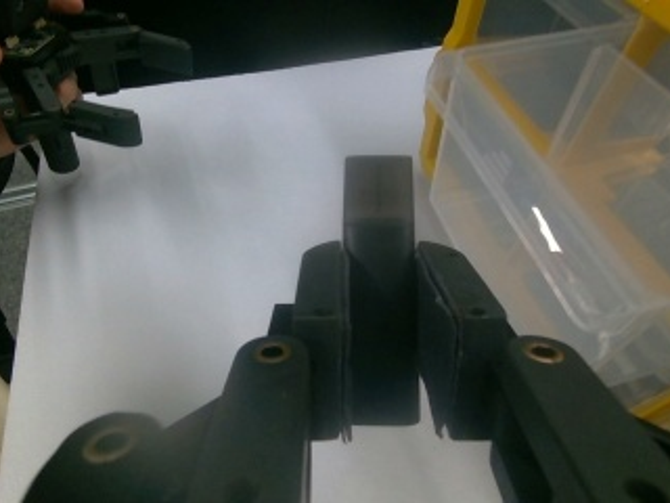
Prompt: What distance separates the dark rectangular block seen at (377,304) from the camera?
Response: 9.5 centimetres or so.

Prompt: Camera distance of the point at (3,470)?
Response: Depth: 26.2 centimetres.

Prompt: Estimate the true distance between the point at (30,22) and the dark rectangular block seen at (377,304).
Response: Looks like 33.9 centimetres.

Prompt: From where this photo was taken, how far away is the point at (382,246)?
Response: I'd estimate 9.7 centimetres.

